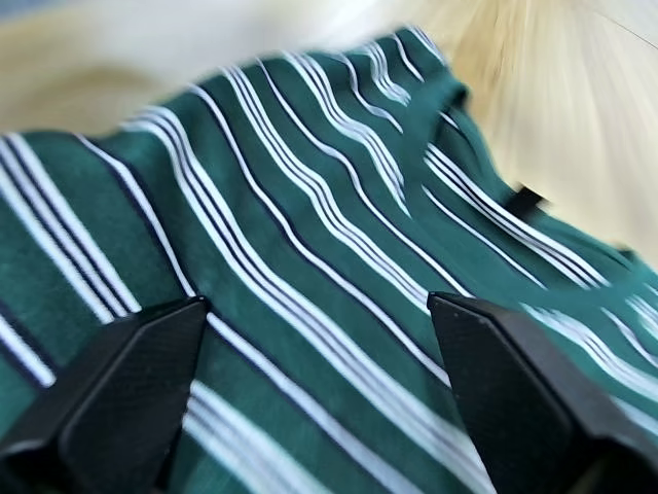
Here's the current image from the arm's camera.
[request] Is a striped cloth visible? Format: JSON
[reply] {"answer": true}
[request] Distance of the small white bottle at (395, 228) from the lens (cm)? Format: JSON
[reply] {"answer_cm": null}
